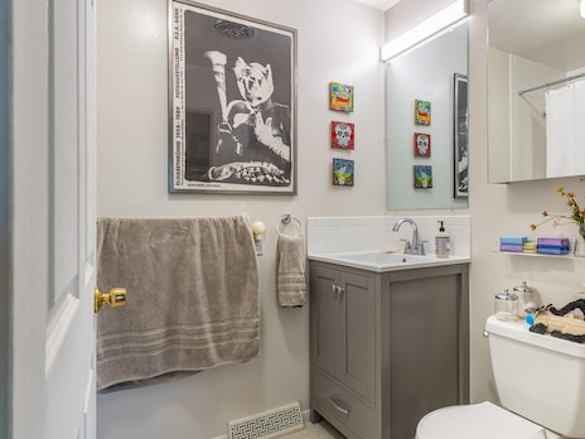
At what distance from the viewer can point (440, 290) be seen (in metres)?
1.70

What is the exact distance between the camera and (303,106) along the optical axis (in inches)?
81.5

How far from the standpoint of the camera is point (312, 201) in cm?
209

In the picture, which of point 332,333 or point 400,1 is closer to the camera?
point 332,333

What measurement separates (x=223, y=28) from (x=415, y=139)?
3.79ft

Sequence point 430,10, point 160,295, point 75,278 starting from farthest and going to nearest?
point 430,10 → point 160,295 → point 75,278

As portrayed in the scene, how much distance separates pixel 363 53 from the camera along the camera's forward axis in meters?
2.27

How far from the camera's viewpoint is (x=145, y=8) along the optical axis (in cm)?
177

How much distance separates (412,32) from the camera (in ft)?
6.77

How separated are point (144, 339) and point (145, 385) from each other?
0.24 metres

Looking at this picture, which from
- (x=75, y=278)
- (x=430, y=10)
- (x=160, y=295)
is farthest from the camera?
(x=430, y=10)

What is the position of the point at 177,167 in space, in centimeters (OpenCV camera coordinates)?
(-51, -24, 180)

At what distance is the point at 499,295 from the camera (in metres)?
1.47

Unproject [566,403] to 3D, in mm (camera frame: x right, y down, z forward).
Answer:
(903, 604, 1125)

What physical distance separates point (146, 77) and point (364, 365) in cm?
159

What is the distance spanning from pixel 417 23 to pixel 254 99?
3.37ft

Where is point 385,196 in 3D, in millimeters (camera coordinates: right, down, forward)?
(587, -144, 2308)

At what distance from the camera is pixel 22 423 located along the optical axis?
25 centimetres

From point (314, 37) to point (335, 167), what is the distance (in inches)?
28.5

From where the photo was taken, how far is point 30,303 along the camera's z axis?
26cm

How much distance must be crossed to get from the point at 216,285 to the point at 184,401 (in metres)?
0.58

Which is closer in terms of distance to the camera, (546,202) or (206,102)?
(546,202)

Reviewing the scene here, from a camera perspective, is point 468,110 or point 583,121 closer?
point 583,121
